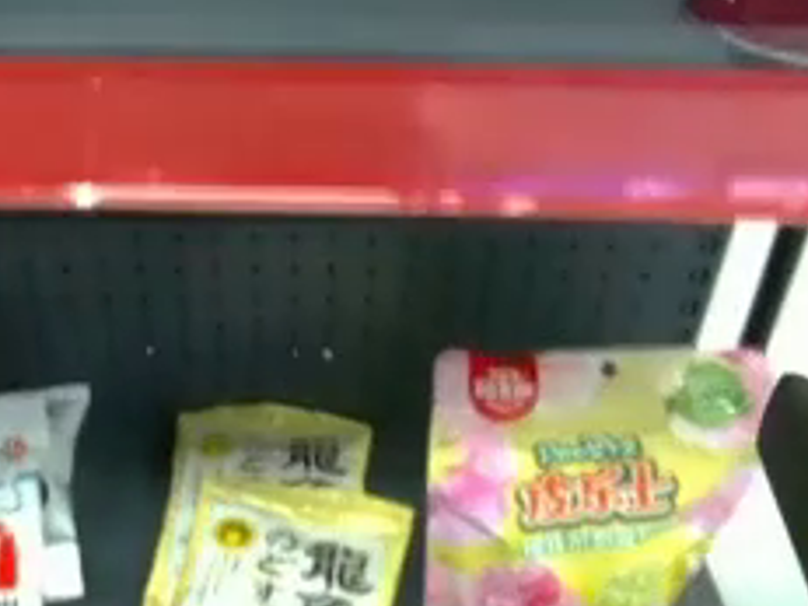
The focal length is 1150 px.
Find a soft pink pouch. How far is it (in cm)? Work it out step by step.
Location: (582, 509)
Endpoints: (428, 503), (729, 518)
Size in the image = sqrt((729 - 428)^2 + (518 - 503)^2) = 301 px
Real size ≈ 16.3 cm
Depth = focal length * real size / size in the image = 1150 * 16.3 / 301 = 62.3 cm
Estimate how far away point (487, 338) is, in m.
0.770
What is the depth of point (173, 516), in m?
0.746
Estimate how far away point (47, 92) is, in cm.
32.3
